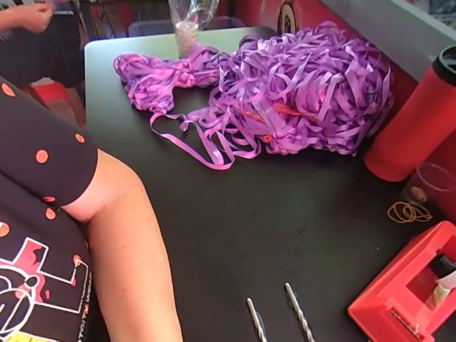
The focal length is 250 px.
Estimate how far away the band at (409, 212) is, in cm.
37.6
